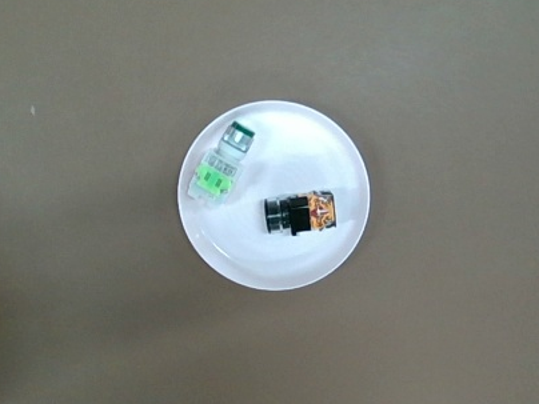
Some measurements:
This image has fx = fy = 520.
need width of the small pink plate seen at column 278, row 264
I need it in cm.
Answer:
About 18.5 centimeters.
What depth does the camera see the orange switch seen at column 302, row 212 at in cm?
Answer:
About 49.0 centimeters.
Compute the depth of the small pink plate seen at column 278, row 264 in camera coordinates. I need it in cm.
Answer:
About 52.5 centimeters.
